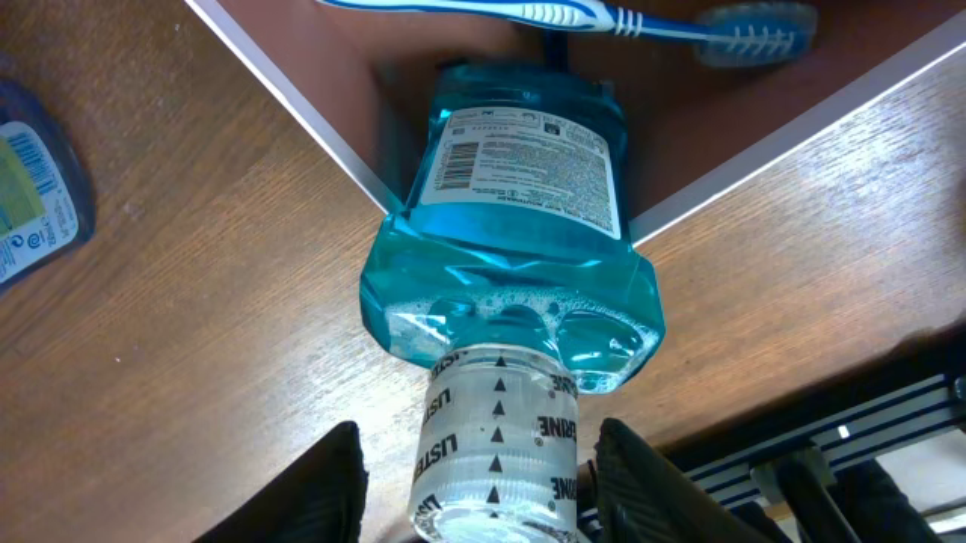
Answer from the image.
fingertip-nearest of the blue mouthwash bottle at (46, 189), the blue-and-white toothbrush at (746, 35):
the blue-and-white toothbrush
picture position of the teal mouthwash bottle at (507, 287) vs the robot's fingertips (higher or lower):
higher
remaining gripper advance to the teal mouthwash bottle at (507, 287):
2.7 centimeters
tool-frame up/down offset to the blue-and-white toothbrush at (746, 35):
up by 7.2 centimeters
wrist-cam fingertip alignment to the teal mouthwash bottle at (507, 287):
right by 0.6 centimeters, up by 2.1 centimeters
